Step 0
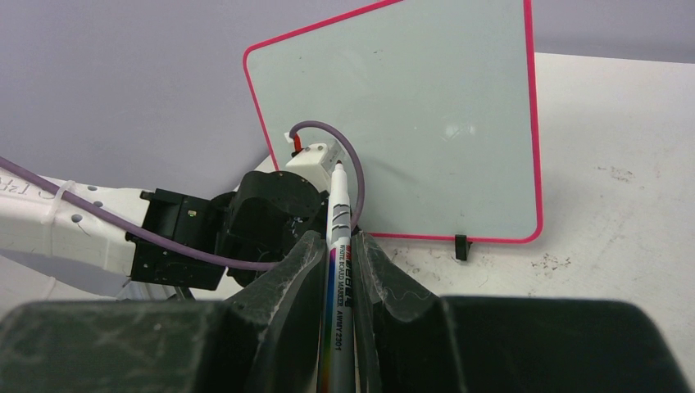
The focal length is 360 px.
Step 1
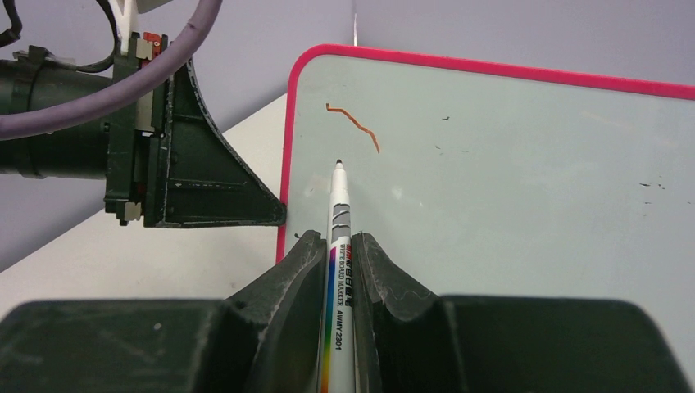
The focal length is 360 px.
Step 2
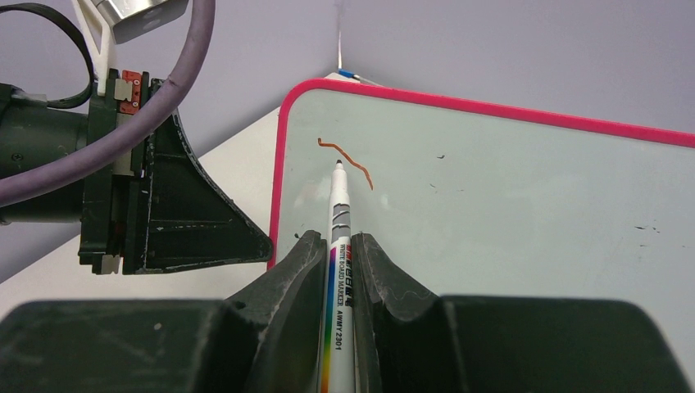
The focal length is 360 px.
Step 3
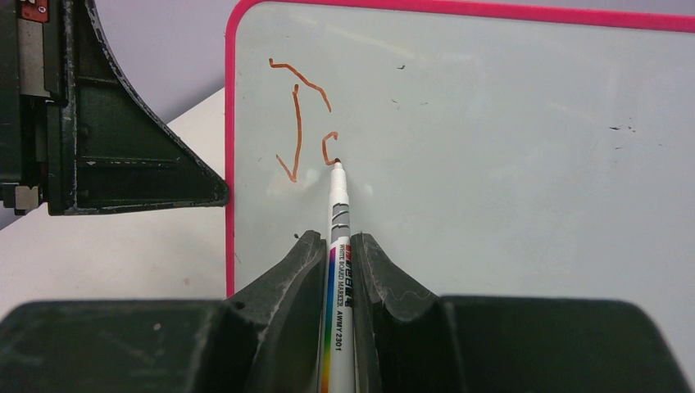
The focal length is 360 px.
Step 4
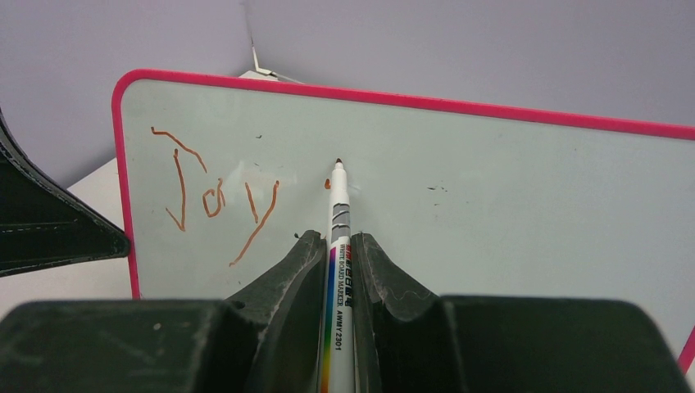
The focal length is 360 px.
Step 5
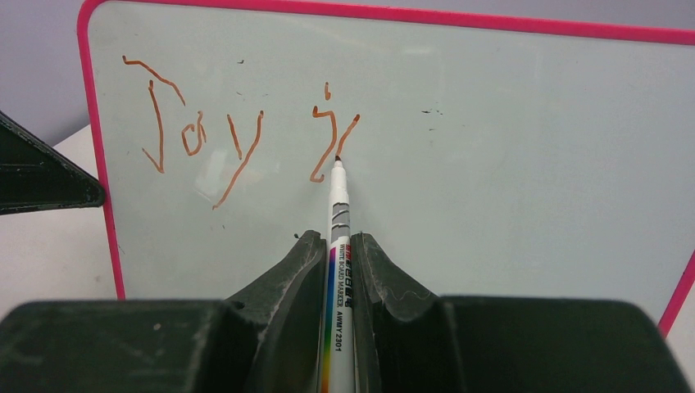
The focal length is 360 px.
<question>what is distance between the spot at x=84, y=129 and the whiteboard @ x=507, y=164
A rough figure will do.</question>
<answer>55 centimeters</answer>
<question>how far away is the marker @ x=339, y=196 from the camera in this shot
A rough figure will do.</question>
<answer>16 centimeters</answer>
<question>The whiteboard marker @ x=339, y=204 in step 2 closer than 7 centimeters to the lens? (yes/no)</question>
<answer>no</answer>
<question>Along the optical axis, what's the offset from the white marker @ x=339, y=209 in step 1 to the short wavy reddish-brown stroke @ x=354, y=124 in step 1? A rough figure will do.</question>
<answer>6 centimeters</answer>
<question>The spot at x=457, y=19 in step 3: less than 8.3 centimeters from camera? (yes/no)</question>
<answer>no</answer>
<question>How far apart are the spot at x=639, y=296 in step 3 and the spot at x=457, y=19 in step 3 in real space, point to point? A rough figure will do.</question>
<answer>17 centimeters</answer>
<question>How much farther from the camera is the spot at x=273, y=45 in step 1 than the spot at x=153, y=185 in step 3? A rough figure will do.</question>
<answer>39 centimeters</answer>
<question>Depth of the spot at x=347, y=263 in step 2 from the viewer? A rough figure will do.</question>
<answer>12 centimeters</answer>
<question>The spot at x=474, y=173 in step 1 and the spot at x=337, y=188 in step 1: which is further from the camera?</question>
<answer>the spot at x=474, y=173 in step 1</answer>
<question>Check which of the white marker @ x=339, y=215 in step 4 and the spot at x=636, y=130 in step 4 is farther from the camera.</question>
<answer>the spot at x=636, y=130 in step 4</answer>
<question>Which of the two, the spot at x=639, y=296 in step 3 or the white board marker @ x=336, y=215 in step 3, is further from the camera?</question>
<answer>the spot at x=639, y=296 in step 3</answer>
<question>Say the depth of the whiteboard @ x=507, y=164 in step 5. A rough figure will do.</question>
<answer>19 centimeters</answer>
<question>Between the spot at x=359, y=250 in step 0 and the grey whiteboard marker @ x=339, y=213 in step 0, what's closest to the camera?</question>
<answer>the spot at x=359, y=250 in step 0</answer>
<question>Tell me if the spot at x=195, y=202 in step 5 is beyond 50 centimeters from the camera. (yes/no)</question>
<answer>no</answer>
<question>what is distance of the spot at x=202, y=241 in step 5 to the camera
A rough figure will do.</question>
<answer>24 centimeters</answer>
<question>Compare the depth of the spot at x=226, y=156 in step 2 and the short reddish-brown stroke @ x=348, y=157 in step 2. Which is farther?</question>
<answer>the spot at x=226, y=156 in step 2</answer>
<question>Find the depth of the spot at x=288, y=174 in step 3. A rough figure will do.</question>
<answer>21 centimeters</answer>
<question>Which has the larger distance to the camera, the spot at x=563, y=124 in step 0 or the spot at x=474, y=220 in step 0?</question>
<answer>the spot at x=563, y=124 in step 0</answer>
